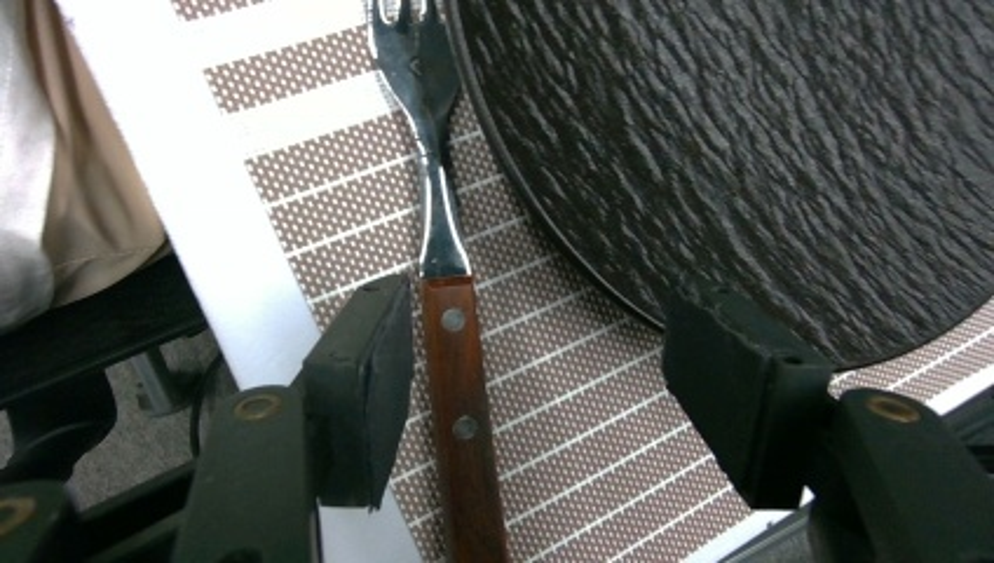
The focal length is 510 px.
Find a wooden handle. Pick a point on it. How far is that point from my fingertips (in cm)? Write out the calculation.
Where the fingertips would meet: at (536, 310), depth: about 11.2 cm
Wooden handle: at (458, 385), depth: about 12.5 cm
Forward = object depth - fingertip depth = 12.5 - 11.2 = 1.3 cm
Right of the fingertips: about -1.8 cm
Down from the fingertips: about 1.9 cm
Straight-line distance = sqrt(forward^2 + right^2 + down^2) = sqrt(1.3^2 + (-1.8)^2 + 1.9^2) = 2.9 cm
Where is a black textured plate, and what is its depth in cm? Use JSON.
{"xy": [744, 144], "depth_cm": 14.4}
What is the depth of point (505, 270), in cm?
13.8
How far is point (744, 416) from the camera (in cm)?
7.6
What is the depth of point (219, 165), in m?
0.120
